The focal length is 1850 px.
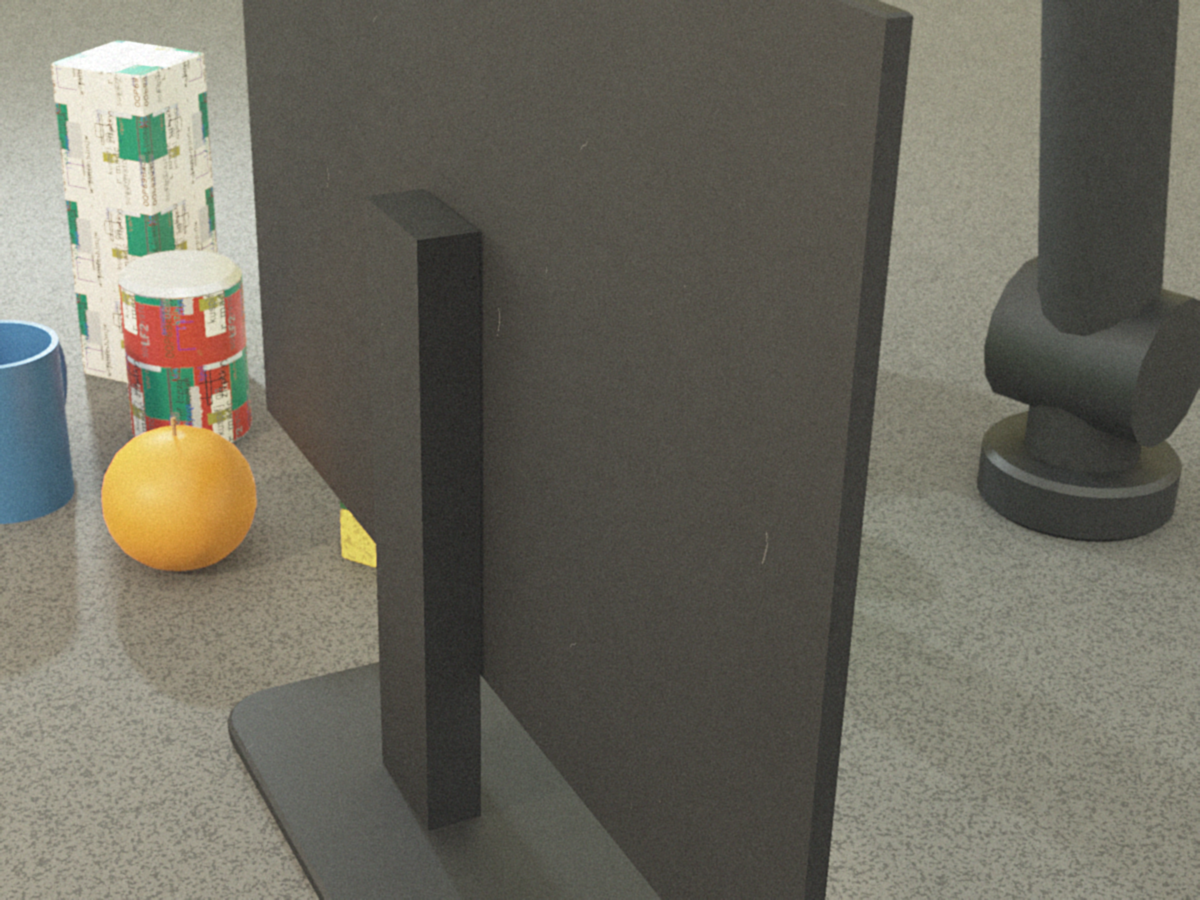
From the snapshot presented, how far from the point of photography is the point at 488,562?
75.1 cm

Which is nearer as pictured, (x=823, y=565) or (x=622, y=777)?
(x=823, y=565)

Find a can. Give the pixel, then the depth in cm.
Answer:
(185, 343), 110.7 cm

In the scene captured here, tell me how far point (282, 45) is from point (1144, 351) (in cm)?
49.0

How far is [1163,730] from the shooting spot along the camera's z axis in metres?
0.902

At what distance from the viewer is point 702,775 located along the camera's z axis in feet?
1.998

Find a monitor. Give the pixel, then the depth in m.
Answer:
[576,430], 0.650 m

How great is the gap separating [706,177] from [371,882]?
371 millimetres

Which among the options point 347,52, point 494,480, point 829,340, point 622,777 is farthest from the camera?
point 347,52

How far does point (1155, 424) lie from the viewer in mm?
1054

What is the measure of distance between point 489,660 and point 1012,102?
1.331 m

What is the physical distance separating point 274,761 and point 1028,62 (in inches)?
59.29

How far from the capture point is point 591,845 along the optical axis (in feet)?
2.609

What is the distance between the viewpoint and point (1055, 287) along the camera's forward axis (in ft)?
3.393

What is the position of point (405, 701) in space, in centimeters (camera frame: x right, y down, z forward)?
(-8.4, 10.8, 79.7)

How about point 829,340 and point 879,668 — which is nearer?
point 829,340

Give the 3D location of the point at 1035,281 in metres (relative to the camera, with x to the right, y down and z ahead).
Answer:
(0.251, -0.097, 1.068)

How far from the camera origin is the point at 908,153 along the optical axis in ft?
5.762

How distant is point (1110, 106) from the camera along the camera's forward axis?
95.5 centimetres
